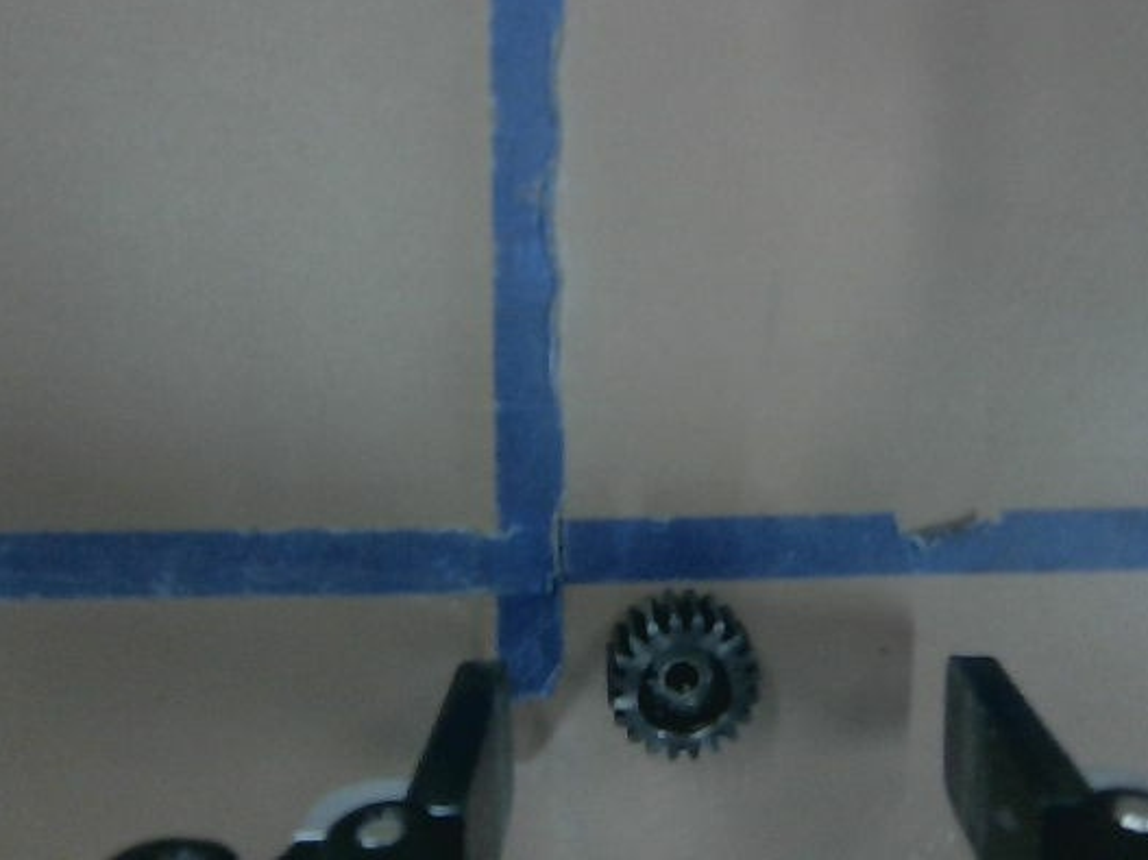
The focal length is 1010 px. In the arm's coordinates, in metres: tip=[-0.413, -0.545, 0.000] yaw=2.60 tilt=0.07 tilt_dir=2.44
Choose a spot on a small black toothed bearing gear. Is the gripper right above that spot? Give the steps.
Small black toothed bearing gear: pixel (680, 662)
Spot straight below the gripper: (724, 702)
Offset right in the picture ≈ -0.006 m
Offset up in the picture ≈ 0.007 m
Picture right, in the arm's axes = (cos(yaw), sin(yaw)) = (cos(2.60), sin(2.60)) = (-0.857, 0.516)
Picture up, in the arm's axes = (-sin(yaw), cos(yaw)) = (-0.516, -0.857)
Move = offset right × picture right + offset up × picture up = -0.006 × (-0.857, 0.516) + 0.007 × (-0.516, -0.857) = (0.002, -0.009) m
Goal = tip + move = (-0.413, -0.545) + (0.002, -0.009) = (-0.411, -0.554) m
Length of the move = √(0.002² + (-0.009)²) = 0.009 m
Lined up (within 0.02 m)? 0.009 < 0.02, so yes
